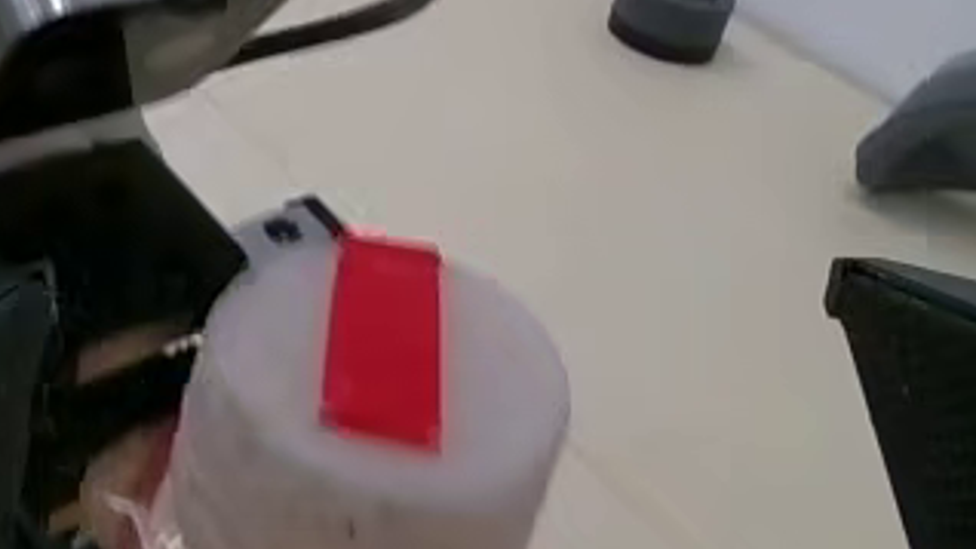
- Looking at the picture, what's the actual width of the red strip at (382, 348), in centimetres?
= 1.1
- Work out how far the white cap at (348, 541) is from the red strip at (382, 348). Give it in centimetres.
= 1.8
